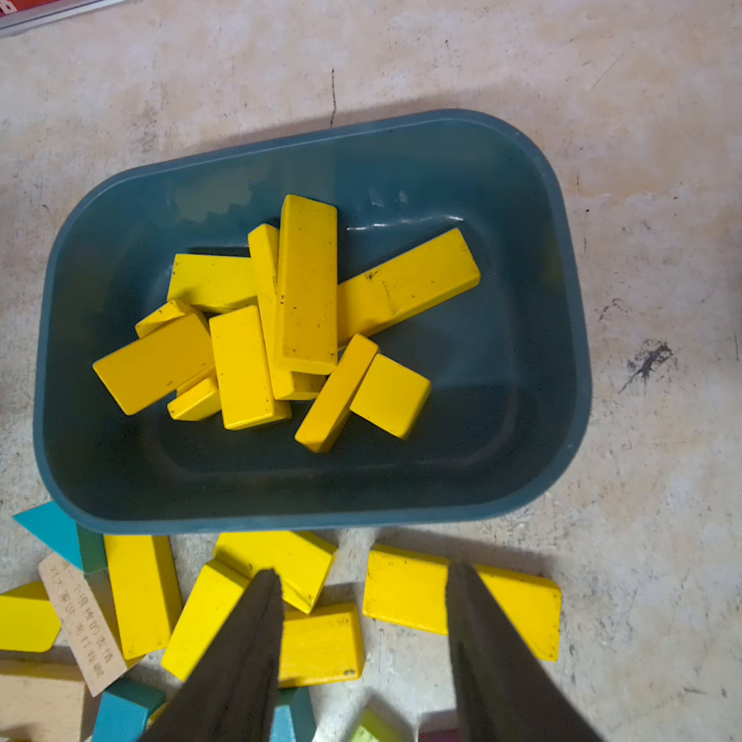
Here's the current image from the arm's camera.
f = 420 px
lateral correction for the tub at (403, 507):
right
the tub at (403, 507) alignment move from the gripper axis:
0.016 meters right, 0.029 meters down
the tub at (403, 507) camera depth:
0.160 meters
